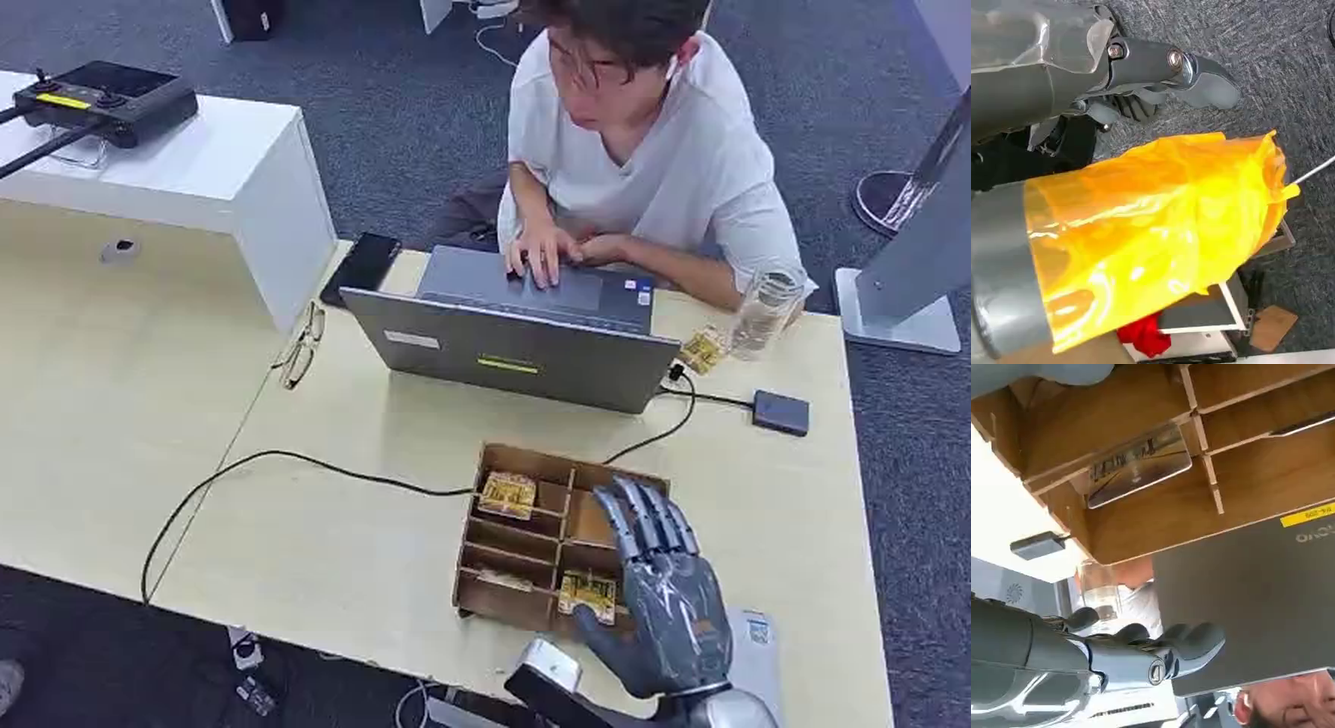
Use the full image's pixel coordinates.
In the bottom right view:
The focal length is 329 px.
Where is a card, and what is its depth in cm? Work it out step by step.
Position in the image: (1139, 466)
Edge pixels: (1088, 485), (1185, 444)
Apparent size = √((1185 - 1088)² + (485 - 444)²) = 105 px
Physical size ≈ 5.5 cm
Depth = focal length · physical size / apparent size = 329 · 5.5 / 105 = 17.2 cm
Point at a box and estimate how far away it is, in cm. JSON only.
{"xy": [1267, 493], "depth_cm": 22.4}
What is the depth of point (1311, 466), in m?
0.221
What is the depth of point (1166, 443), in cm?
17.2
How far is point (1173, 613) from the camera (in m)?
0.326
